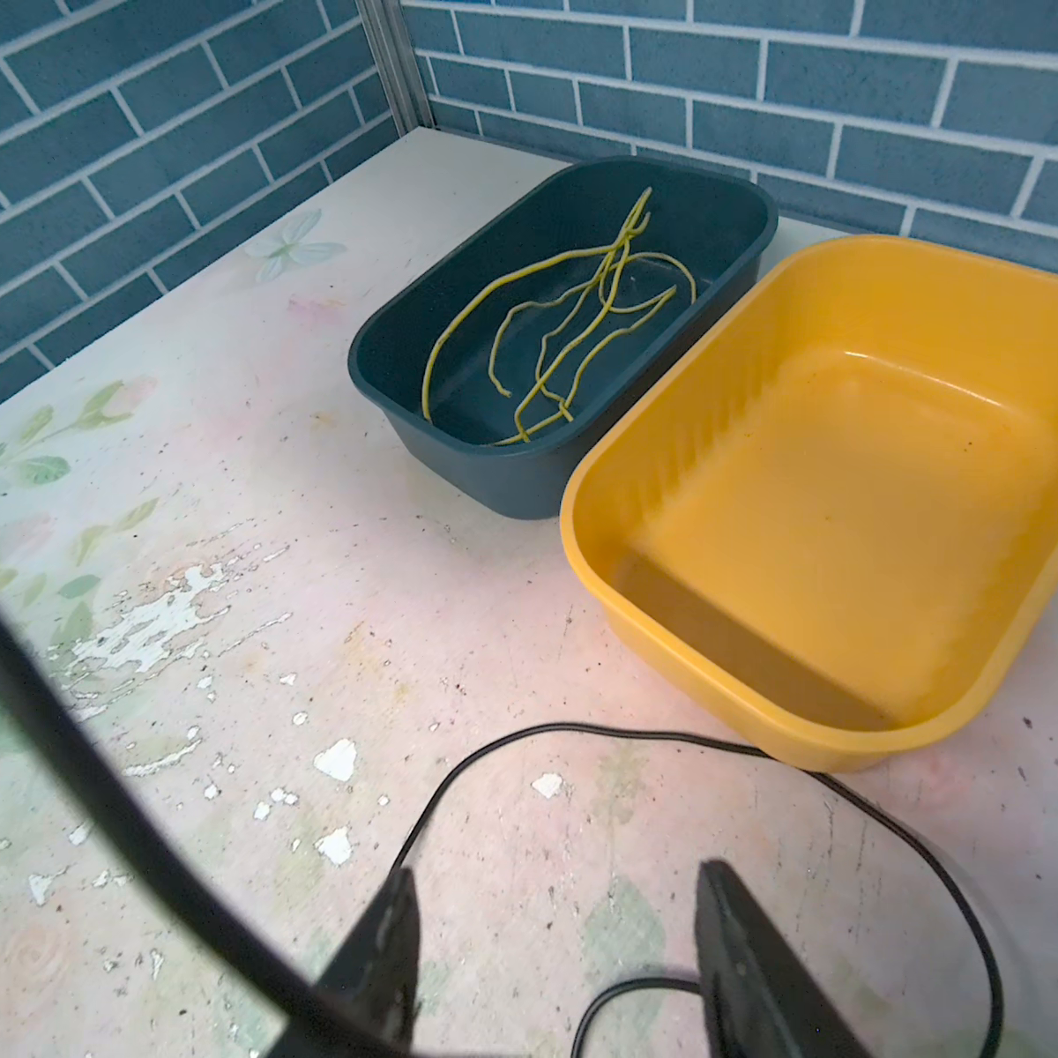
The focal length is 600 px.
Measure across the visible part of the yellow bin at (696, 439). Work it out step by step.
Physical span ≈ 16.4 cm
Edges: (673, 367), (1053, 591)
Span in pixels = √((1053 − 673)² + (591 − 367)²) = 441 px
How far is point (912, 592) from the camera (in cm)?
26.7
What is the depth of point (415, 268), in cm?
50.3
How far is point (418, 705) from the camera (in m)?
0.28
